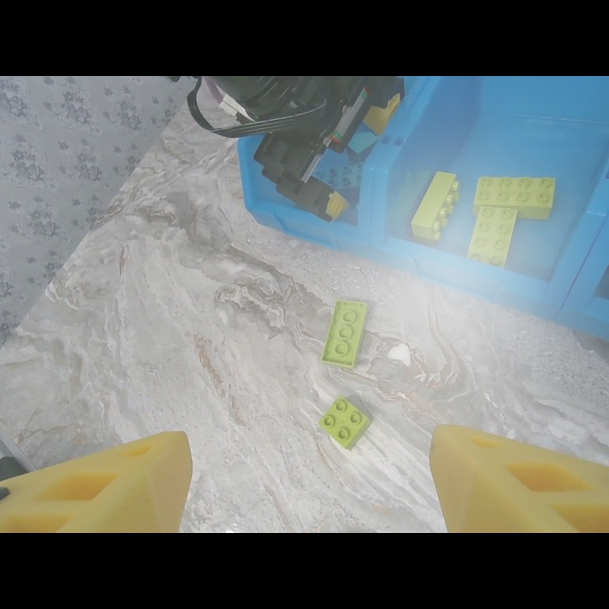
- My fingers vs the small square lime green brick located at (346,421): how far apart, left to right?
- 3.3 centimetres to the right
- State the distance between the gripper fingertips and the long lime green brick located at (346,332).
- approximately 26.1 centimetres
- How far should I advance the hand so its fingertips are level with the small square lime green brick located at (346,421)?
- approximately 16.8 centimetres
